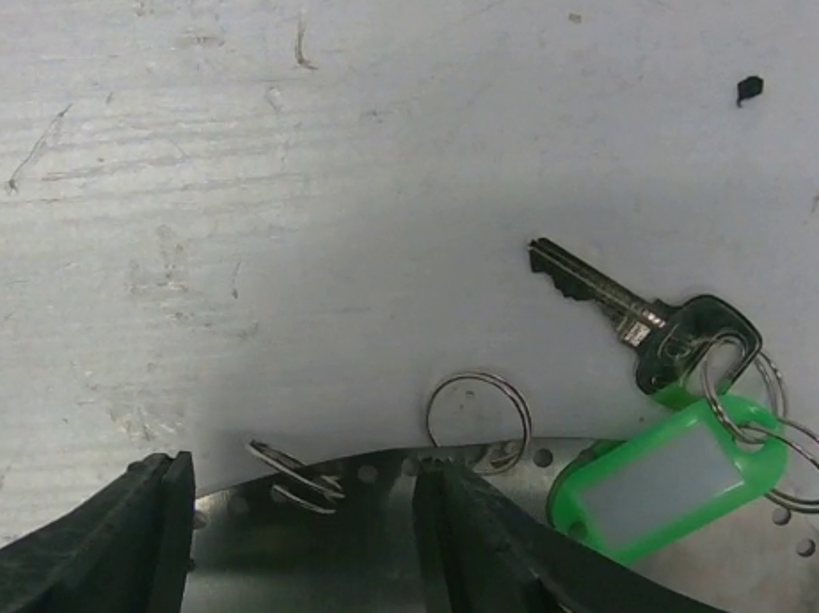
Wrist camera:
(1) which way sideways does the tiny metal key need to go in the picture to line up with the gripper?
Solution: Left.
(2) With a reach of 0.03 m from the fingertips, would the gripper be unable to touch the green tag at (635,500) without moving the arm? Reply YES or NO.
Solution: YES.
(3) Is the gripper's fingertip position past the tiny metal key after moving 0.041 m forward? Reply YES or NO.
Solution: YES.
